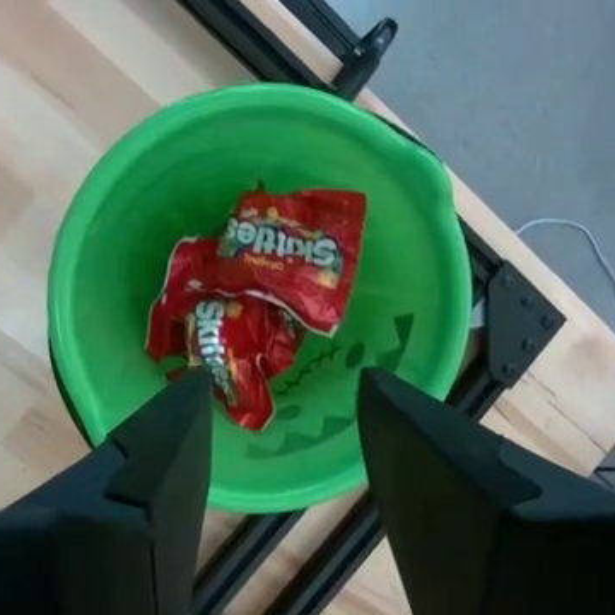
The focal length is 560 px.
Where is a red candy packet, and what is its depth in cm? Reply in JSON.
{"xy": [292, 238], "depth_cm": 26.4}
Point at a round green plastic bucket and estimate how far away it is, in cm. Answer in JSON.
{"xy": [281, 135], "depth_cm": 23.9}
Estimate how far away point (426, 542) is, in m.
0.08
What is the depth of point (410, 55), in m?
1.20
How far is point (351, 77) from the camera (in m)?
0.31
